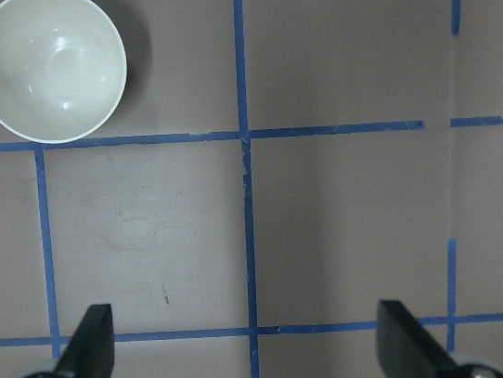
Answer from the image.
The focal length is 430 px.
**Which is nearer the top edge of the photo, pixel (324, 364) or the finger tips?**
The finger tips.

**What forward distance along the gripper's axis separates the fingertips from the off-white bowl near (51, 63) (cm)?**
34.0 cm.

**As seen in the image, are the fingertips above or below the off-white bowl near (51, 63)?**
Below.

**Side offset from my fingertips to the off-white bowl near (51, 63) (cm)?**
Left 19.2 cm.

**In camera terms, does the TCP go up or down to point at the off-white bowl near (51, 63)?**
Up.

